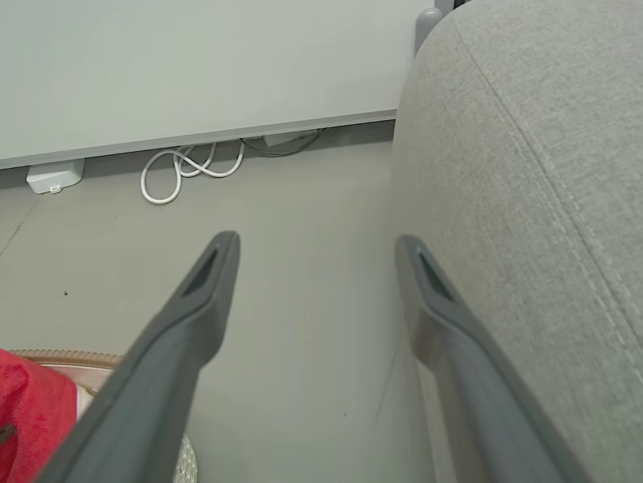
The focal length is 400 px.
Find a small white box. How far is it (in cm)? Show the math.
Pixel: (54, 175)
Edges: (27, 181), (81, 174)
Size in the image = sqrt((81 - 27)^2 + (181 - 174)^2) = 54 px
Actual size ≈ 9.9 cm
Depth = focal length * actual size / size in the image = 400 * 9.9 / 54 = 73.3 cm
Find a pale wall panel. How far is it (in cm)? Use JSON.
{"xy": [130, 41], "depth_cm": 58.4}
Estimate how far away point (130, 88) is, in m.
0.636
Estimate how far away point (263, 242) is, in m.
0.615
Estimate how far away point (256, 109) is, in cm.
67.9
